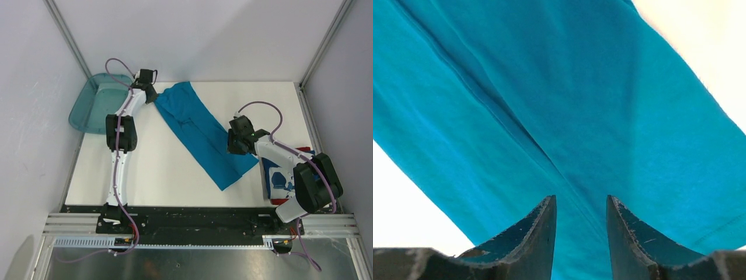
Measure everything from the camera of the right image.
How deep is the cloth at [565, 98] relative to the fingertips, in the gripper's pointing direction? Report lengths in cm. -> 7 centimetres
